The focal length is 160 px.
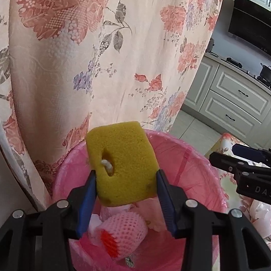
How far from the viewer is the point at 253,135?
56.05 inches

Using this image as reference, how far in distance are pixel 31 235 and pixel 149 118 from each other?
14.90 inches

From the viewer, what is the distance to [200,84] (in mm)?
1586

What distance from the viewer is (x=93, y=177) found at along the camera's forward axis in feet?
0.34

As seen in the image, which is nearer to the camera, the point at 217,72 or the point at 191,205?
the point at 191,205

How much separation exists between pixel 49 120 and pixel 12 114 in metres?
0.05

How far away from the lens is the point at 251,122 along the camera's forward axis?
1.39 meters

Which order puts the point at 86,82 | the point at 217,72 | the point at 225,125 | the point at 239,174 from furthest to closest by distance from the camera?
the point at 225,125 → the point at 217,72 → the point at 86,82 → the point at 239,174

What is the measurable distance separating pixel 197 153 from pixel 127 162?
179 mm

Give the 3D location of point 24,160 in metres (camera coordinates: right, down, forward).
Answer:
(-0.095, 0.021, 0.109)

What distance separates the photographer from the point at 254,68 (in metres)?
1.46

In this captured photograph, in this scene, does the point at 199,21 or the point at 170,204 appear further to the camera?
the point at 199,21

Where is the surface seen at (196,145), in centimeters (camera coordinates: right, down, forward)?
(57.8, 9.8, 142.2)

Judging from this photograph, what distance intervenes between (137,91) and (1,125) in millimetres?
278

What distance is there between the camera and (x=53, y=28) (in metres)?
0.09

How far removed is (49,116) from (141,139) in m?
0.09

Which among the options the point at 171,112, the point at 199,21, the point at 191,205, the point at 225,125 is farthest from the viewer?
the point at 225,125

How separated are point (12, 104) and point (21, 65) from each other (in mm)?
35

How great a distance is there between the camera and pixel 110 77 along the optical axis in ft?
0.76

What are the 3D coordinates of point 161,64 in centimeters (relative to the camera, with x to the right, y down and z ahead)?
(5.6, -15.0, 30.8)

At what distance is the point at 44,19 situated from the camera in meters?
0.09

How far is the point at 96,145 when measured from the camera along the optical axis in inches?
4.71

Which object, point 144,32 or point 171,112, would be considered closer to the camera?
point 144,32
